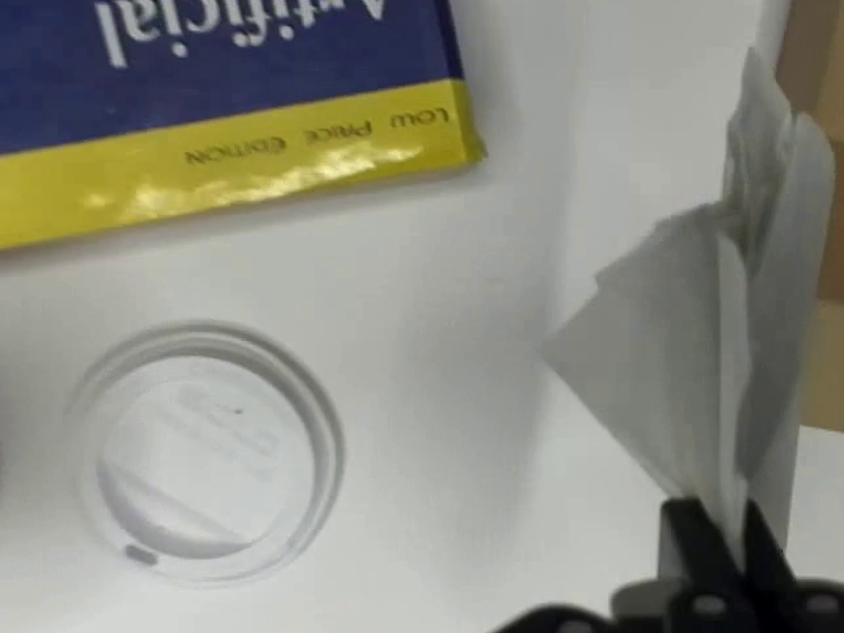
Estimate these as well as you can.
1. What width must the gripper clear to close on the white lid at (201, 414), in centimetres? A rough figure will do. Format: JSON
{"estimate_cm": 8}
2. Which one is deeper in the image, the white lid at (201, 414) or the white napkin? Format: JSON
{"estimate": "white lid"}
